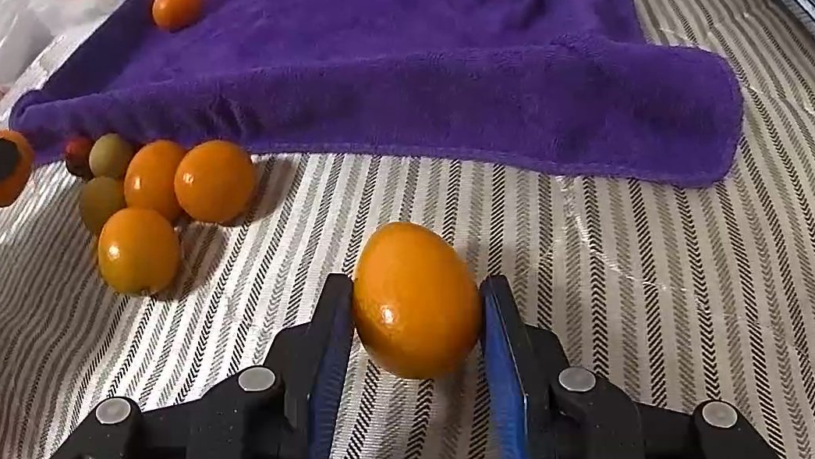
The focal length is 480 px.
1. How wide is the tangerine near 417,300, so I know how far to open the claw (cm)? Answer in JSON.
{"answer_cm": 3.0}
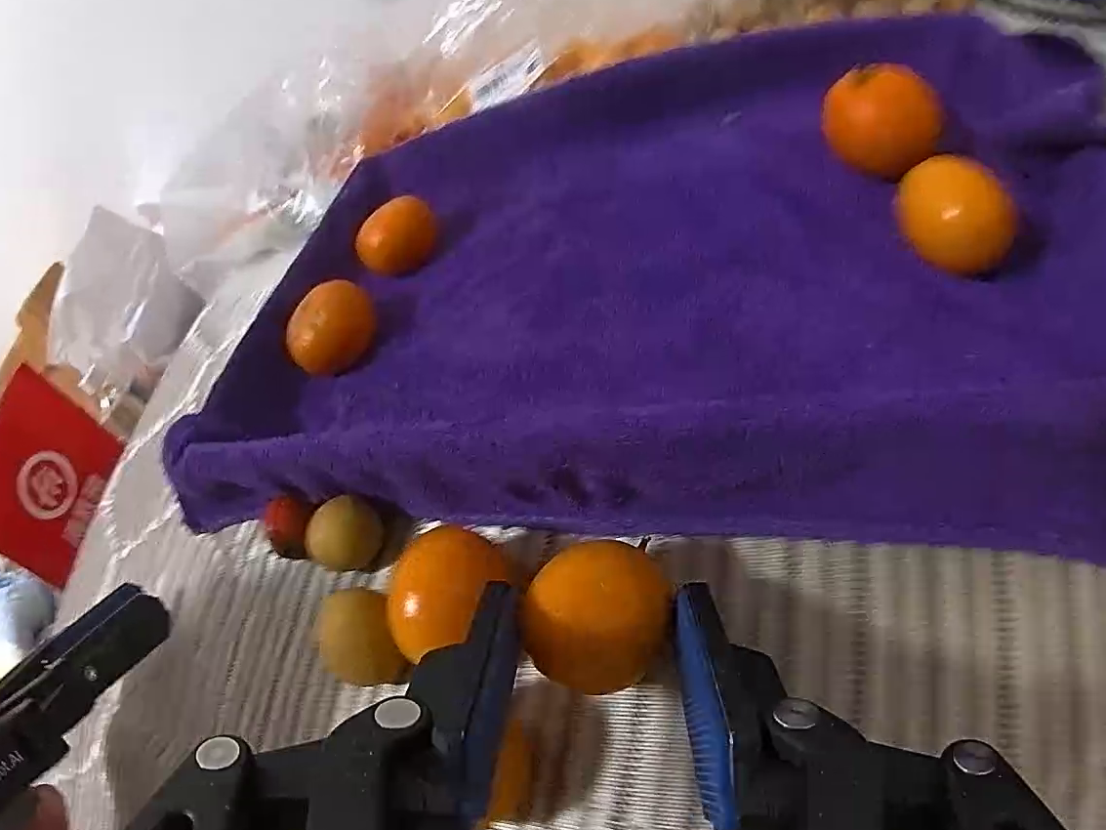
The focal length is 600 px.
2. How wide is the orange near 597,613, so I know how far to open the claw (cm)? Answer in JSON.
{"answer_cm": 2.8}
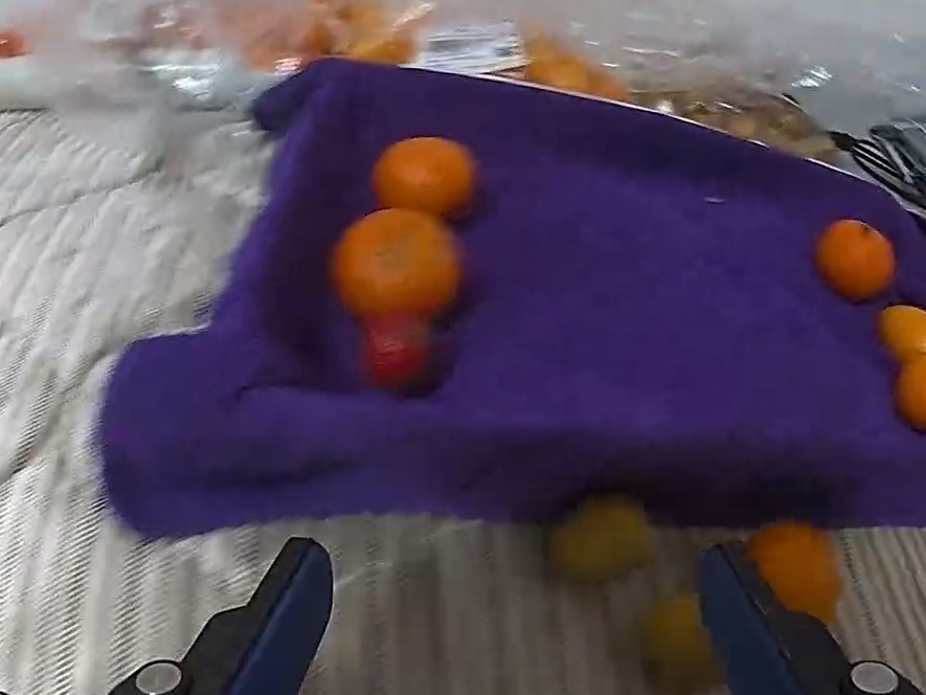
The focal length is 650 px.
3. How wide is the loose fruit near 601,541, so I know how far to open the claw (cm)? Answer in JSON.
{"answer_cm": 2.9}
